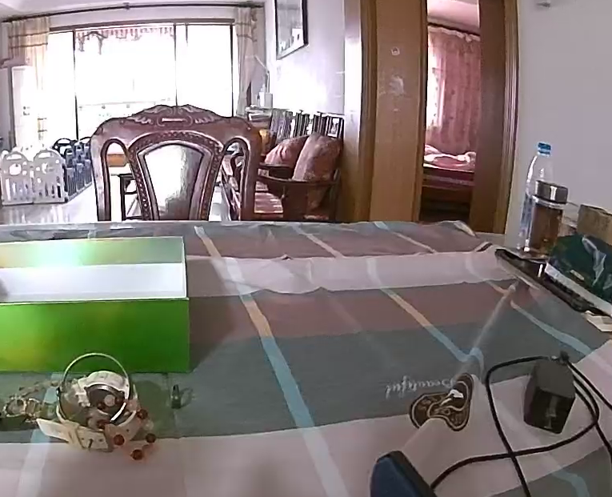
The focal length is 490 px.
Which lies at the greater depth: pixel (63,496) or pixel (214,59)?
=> Pixel (214,59) is the more distant one.
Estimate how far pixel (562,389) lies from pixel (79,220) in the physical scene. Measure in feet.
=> roughly 13.8 feet
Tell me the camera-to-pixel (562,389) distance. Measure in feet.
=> I'd estimate 1.3 feet.
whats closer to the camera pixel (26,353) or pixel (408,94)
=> Pixel (26,353) is closer.
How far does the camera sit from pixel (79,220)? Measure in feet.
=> It's 13.0 feet away.
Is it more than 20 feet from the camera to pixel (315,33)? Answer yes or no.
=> no
